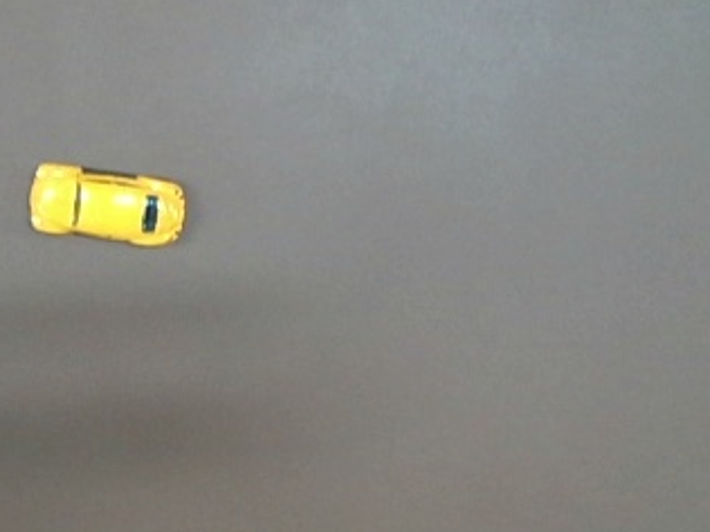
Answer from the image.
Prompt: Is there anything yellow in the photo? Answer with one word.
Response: Yes

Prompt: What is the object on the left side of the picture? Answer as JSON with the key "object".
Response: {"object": "toy car"}

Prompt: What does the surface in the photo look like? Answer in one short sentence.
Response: It is a plain, smooth grey surface.

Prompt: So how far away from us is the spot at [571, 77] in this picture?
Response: ~60.7 cm

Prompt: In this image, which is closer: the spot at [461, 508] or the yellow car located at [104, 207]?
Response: the yellow car located at [104, 207]

